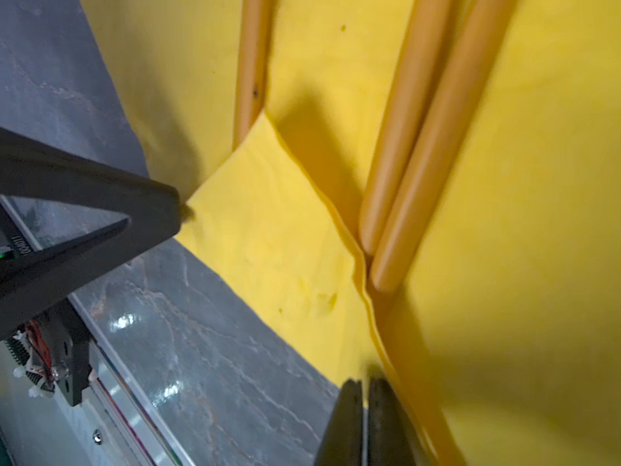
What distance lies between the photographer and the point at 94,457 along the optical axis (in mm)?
325

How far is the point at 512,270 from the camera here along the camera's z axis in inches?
2.82

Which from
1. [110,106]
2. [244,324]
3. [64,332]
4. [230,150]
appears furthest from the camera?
[64,332]

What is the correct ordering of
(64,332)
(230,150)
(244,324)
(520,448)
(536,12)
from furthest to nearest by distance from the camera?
(64,332) → (244,324) → (230,150) → (520,448) → (536,12)

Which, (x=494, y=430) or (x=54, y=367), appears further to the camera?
(x=54, y=367)

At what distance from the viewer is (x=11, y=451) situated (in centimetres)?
57.6

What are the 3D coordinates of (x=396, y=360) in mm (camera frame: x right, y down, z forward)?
(23, 30, 98)

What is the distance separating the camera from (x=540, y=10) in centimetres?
5.5

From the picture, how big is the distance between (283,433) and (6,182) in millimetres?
115

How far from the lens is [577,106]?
55mm

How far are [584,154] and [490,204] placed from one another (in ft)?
0.061

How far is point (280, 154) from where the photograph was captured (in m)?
0.098

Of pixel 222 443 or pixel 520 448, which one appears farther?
pixel 222 443

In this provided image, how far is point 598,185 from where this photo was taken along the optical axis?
0.186ft

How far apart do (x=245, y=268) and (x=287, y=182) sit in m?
0.037

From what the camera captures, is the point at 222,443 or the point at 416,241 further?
the point at 222,443

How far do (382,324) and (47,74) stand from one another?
0.770ft

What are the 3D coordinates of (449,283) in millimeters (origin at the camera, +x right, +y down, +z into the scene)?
(31, 10, 82)

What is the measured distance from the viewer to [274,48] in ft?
0.322

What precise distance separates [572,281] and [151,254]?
6.80 inches

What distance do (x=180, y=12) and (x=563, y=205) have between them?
4.92 inches

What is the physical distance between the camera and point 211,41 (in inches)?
4.59

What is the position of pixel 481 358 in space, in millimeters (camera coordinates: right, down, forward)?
(38, 25, 82)
